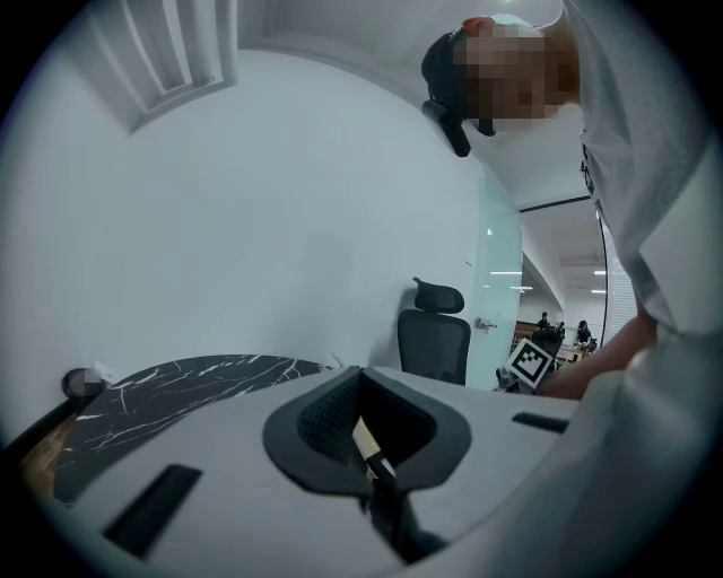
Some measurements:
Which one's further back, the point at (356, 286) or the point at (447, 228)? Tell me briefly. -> That would be the point at (447, 228).
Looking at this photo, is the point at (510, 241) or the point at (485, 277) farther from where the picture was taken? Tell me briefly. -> I'd go with the point at (510, 241).
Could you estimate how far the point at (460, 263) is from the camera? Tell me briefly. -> That's 108.9 cm.
